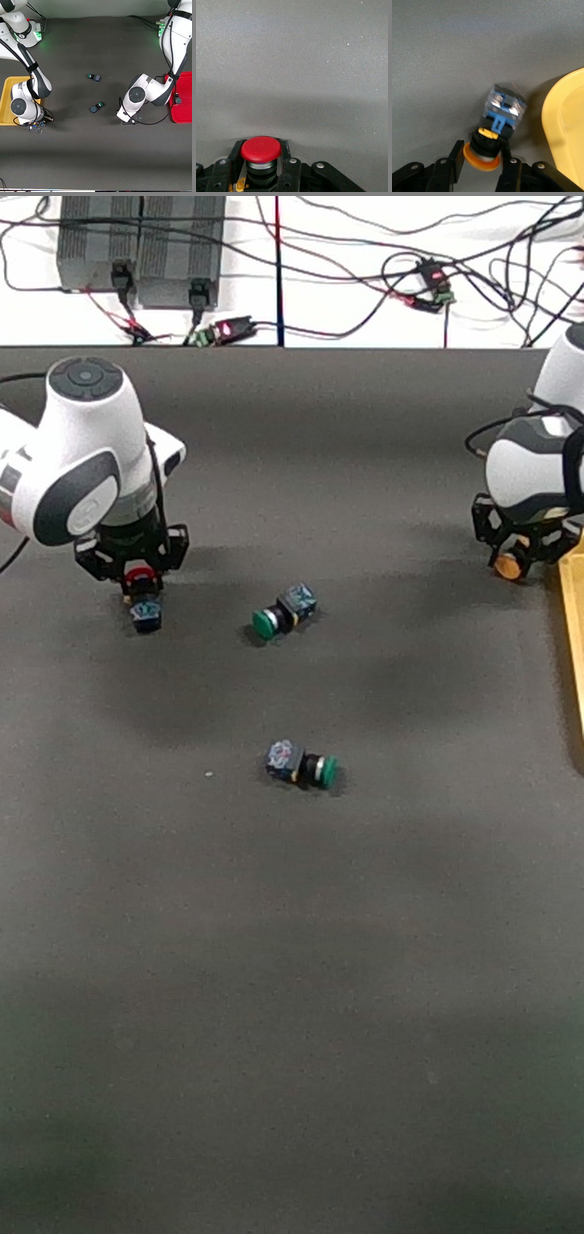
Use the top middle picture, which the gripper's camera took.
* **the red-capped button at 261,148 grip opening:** 0.04 metres
